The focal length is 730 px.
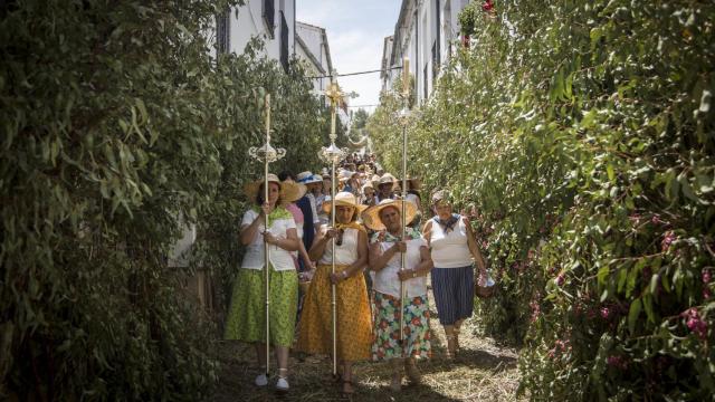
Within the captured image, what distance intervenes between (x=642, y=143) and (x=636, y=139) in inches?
3.0

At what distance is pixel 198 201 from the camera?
381cm

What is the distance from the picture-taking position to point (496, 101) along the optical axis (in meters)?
4.48

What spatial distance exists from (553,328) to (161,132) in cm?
215

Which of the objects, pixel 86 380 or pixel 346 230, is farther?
pixel 346 230

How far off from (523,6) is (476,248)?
123 inches

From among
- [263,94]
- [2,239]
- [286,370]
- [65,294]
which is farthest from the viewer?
[286,370]

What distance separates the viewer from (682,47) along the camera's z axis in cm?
252

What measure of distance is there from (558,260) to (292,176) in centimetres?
483

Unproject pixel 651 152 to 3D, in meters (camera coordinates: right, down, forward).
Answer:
(1.20, -0.20, 2.98)

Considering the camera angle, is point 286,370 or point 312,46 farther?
point 312,46

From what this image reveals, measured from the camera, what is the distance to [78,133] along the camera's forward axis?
8.51 feet

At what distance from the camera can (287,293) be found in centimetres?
588

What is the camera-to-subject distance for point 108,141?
2.58 meters

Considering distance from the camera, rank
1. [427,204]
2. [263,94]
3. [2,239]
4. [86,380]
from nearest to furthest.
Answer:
[2,239]
[86,380]
[263,94]
[427,204]

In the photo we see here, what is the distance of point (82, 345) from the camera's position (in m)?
3.47

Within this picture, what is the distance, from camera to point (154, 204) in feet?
12.2

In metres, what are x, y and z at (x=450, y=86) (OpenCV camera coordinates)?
(0.92, -1.13, 7.25)

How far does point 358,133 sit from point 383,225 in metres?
40.7

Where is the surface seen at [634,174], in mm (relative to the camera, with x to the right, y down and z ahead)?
(996, -95, 2643)

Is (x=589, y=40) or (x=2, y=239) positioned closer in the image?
(x=2, y=239)

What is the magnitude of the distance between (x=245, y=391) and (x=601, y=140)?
3973mm

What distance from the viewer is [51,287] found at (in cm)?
299
